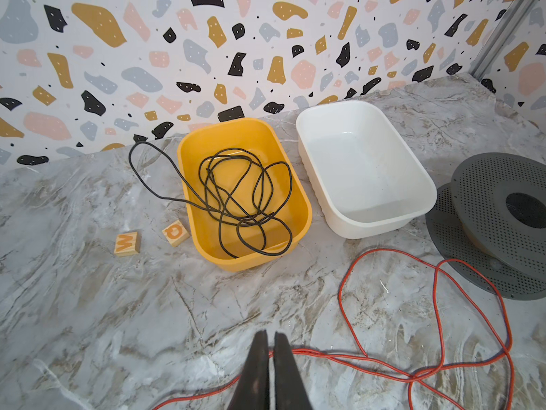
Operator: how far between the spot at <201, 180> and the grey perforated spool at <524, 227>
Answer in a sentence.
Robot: The grey perforated spool at <524, 227> lies at a distance from the spot at <201, 180> of about 18.7 inches.
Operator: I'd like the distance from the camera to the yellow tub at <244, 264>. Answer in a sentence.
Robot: From the viewpoint of this photo, the yellow tub at <244, 264> is 11.6 inches away.
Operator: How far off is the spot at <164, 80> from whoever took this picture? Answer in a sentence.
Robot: In camera coordinates, the spot at <164, 80> has a depth of 16.9 inches.
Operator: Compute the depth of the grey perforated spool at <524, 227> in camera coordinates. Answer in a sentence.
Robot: The camera sees the grey perforated spool at <524, 227> at a depth of 11.8 inches.
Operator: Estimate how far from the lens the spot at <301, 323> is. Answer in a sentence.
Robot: Seen from the camera, the spot at <301, 323> lies at a depth of 11.7 inches.
